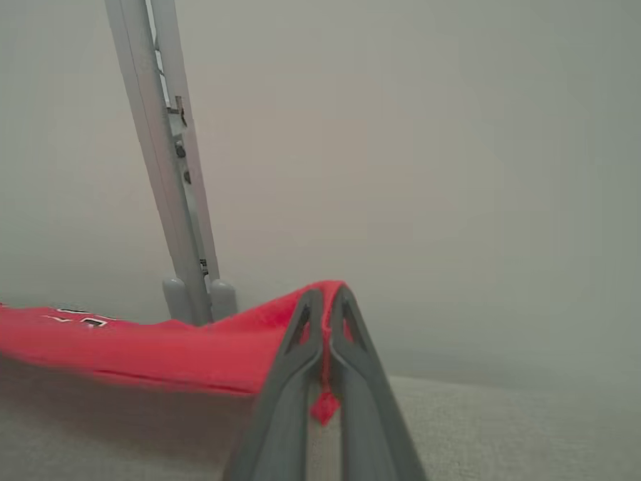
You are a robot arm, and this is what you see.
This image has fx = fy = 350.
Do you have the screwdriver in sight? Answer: No
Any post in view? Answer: Yes
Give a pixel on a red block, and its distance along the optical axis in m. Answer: No red block in view
